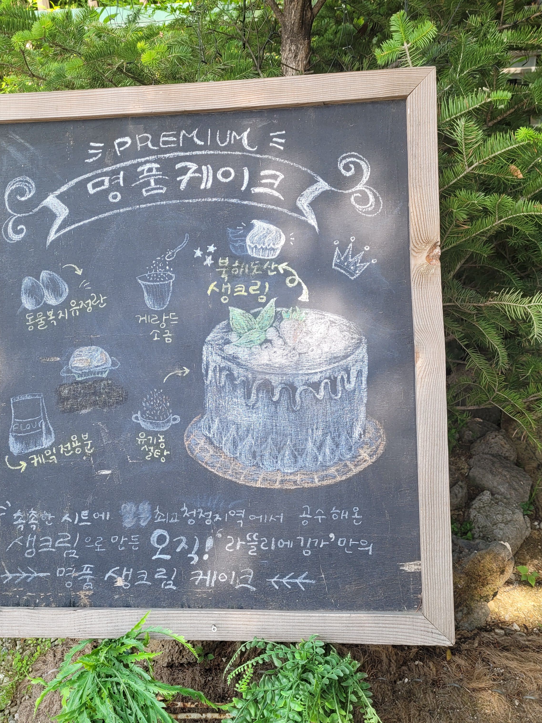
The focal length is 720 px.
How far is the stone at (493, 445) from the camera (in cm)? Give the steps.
Opposite edges: (471, 445), (516, 455)
True span ≈ 17.9 cm
Span in the image = √((516 − 471)² + (455 − 445)²) = 46 px
Depth = focal length × true span / span in the image = 720 × 17.9 / 46 = 280.2 cm
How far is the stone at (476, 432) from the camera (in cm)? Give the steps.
Opposite edges: (460, 441), (494, 424)
True span ≈ 15.6 cm
Span in the image = √((494 − 460)² + (441 − 424)²) = 38 px
Depth = focal length × true span / span in the image = 720 × 15.6 / 38 = 295.6 cm
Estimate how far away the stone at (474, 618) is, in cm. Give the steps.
Opposite edges: (454, 614), (489, 614)
True span ≈ 9.8 cm
Span in the image = 489 − 454 = 35 px
Depth = focal length × true span / span in the image = 720 × 9.8 / 35 = 201.6 cm
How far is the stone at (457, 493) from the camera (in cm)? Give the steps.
Opposite edges: (459, 480), (460, 509)
True span ≈ 10.0 cm
Span in the image = √((460 − 459)² + (509 − 480)²) = 29 px
Depth = focal length × true span / span in the image = 720 × 10.0 / 29 = 248.3 cm
